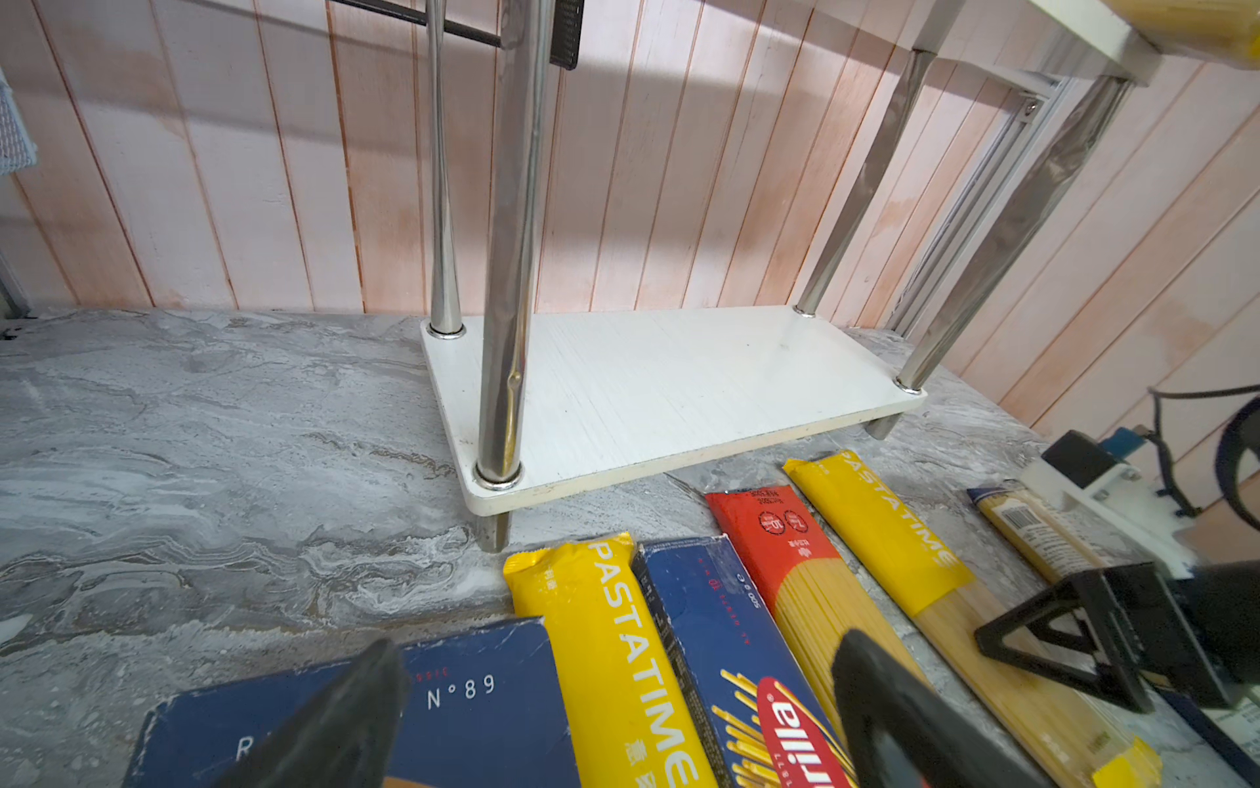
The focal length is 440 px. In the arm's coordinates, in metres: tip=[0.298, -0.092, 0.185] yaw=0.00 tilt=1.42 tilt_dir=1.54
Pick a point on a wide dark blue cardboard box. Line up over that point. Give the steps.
Wide dark blue cardboard box: pixel (768, 737)
Where the gripper would land: below the image
Error right in the image: about 0.104 m
Error up in the image: about 0.041 m
Image right, in the arm's axes = (cos(yaw), sin(yaw)) = (cos(0.00), sin(0.00)) = (1.000, 0.000)
Image up, in the arm's axes = (-sin(yaw), cos(yaw)) = (0.000, 1.000)
Move = error right * image right + error up * image up = 0.104 * (1.000, 0.000) + 0.041 * (0.000, 1.000) = (0.104, 0.041) m
New position = tip + move = (0.298, -0.092) + (0.104, 0.041) = (0.402, -0.051) m
Distance to move = sqrt(0.104^2 + 0.041^2) = 0.112 m
Lined up before moving (within 0.02 m)? 0.112 >= 0.02, so no
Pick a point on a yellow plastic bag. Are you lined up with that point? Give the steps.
Yellow plastic bag: pixel (636, 743)
Where the gripper would land: below the image
Error right in the image: about 0.038 m
Error up in the image: about 0.037 m
Image right, in the arm's axes = (cos(yaw), sin(yaw)) = (cos(0.00), sin(0.00)) = (1.000, 0.000)
Image up, in the arm's axes = (-sin(yaw), cos(yaw)) = (0.000, 1.000)
Move = error right * image right + error up * image up = 0.038 * (1.000, 0.000) + 0.037 * (0.000, 1.000) = (0.038, 0.037) m
New position = tip + move = (0.298, -0.092) + (0.038, 0.037) = (0.336, -0.055) m
Distance to move = sqrt(0.038^2 + 0.037^2) = 0.053 m
Lined up (within 0.02 m)? 0.053 >= 0.02, so no
